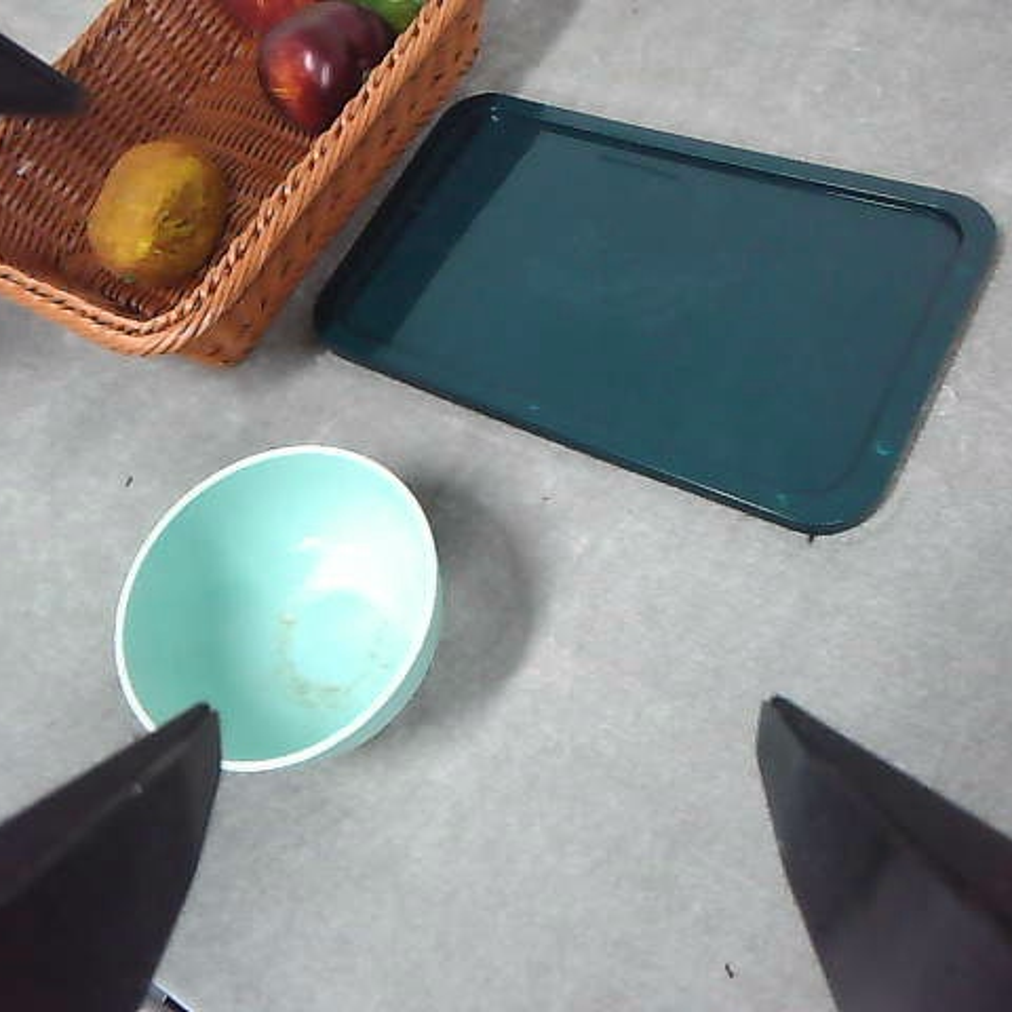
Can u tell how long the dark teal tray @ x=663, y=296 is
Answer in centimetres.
Roughly 27.1 centimetres at its longest.
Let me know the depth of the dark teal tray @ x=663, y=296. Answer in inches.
16.3 inches or so.
